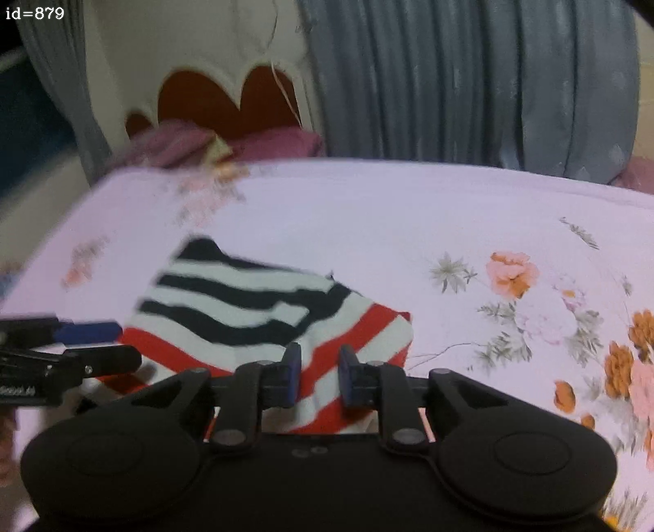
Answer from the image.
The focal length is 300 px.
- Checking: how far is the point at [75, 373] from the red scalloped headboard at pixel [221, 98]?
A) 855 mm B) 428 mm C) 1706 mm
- C) 1706 mm
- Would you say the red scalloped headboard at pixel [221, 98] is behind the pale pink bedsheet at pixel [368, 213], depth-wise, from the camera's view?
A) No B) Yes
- B) Yes
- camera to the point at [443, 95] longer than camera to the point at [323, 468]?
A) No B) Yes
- B) Yes
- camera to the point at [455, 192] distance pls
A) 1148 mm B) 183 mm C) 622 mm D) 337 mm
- D) 337 mm
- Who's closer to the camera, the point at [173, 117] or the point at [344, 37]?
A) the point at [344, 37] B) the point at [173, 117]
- A) the point at [344, 37]
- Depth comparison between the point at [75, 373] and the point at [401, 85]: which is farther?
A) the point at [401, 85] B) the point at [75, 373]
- A) the point at [401, 85]
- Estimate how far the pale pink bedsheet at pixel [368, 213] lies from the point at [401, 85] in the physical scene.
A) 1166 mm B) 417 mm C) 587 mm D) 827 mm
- A) 1166 mm
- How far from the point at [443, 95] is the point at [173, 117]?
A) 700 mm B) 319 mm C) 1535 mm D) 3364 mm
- C) 1535 mm
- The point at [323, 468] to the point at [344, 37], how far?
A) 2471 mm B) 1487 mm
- B) 1487 mm
